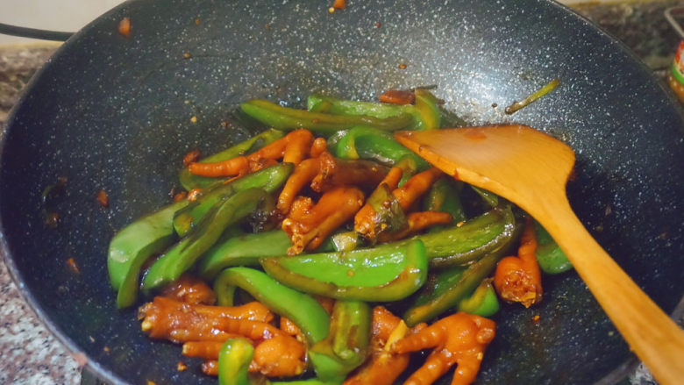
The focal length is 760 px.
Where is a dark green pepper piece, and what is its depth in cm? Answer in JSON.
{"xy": [316, 118], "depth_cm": 35.2}
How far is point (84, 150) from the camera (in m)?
0.322
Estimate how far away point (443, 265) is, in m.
0.303
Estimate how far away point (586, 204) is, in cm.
32.3
